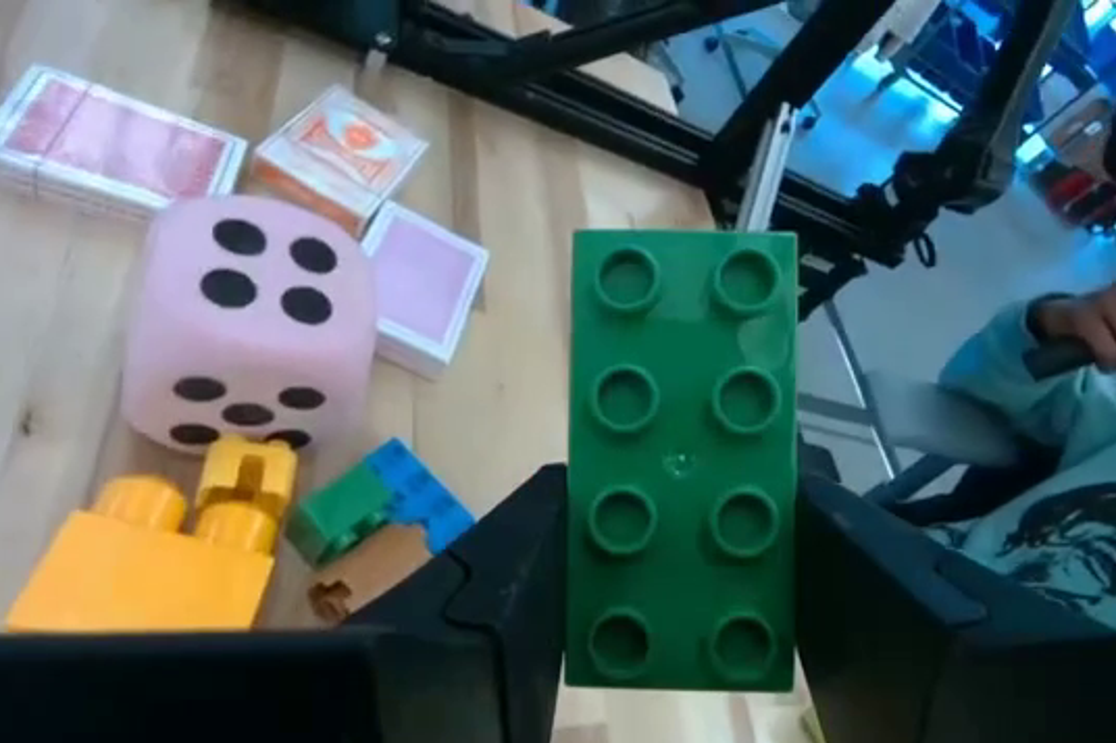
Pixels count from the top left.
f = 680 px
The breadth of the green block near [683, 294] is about 3.1 cm.
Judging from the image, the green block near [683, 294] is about 6.2 cm long.
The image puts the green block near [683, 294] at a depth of 9.4 cm.
